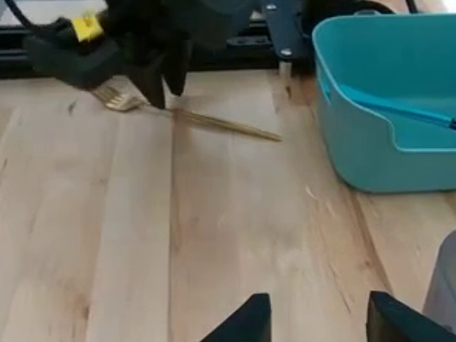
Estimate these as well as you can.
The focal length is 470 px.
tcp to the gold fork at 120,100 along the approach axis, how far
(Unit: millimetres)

Approx. 339 mm.

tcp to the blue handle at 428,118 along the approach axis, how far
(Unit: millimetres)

Approx. 289 mm.

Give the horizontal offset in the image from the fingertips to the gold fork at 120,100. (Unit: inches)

That's 6 in left.

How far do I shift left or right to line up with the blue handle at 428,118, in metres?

Probably 0.11 m right.

